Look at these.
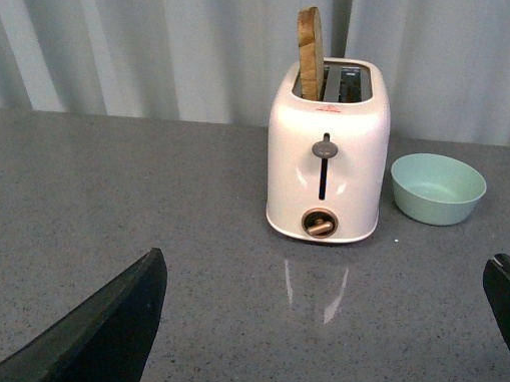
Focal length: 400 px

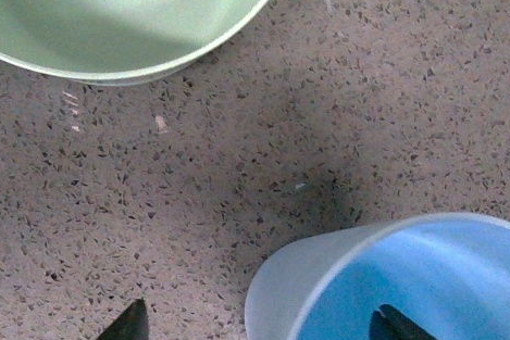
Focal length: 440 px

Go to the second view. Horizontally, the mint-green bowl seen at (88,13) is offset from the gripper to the left.
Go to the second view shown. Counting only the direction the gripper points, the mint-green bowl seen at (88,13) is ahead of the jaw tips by ten centimetres.
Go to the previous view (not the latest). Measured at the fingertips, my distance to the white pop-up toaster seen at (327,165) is twenty-nine centimetres.
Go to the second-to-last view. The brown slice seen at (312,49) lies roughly thirty-five centimetres from the fingertips.
